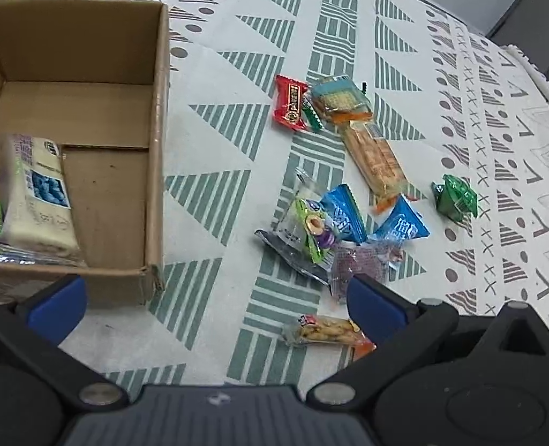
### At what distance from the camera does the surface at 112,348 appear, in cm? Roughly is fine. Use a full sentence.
The surface at 112,348 appears at a camera distance of 25 centimetres.

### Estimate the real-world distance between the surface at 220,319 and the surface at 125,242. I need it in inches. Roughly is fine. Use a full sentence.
The distance of the surface at 220,319 from the surface at 125,242 is about 4 inches.

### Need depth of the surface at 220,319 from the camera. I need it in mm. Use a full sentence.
Looking through the camera, the surface at 220,319 is about 283 millimetres away.

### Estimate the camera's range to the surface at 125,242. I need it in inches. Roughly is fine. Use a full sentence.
The surface at 125,242 lies at roughly 11 inches from the camera.

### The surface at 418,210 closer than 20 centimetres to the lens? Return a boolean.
False

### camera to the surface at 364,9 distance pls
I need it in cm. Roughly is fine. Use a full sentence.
The surface at 364,9 sits 52 centimetres from the camera.

